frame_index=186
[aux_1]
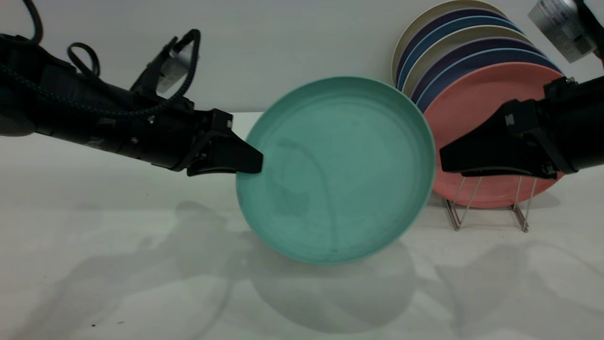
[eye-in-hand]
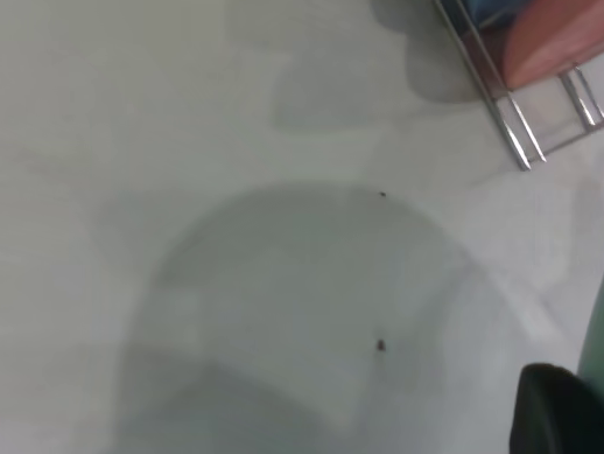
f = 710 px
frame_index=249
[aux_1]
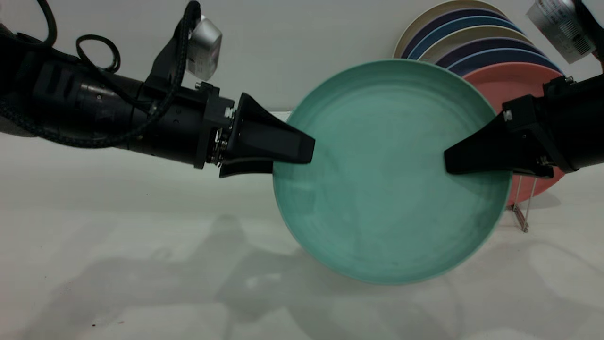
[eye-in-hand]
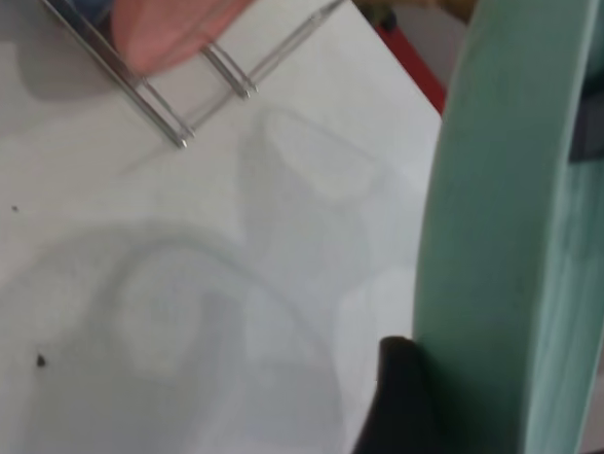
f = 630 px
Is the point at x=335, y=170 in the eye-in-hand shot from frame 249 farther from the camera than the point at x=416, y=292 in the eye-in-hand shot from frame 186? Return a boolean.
True
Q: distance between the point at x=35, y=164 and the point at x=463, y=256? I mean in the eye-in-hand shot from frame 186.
18.4 cm.
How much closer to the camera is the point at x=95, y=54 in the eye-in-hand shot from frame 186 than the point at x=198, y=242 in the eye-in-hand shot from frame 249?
8.9 cm.
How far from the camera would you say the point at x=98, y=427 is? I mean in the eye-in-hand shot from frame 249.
23.9 cm.
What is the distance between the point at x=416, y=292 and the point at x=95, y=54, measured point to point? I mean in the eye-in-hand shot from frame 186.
15.0 cm.
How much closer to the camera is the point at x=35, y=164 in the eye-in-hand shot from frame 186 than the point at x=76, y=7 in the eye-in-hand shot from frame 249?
10.2 cm.
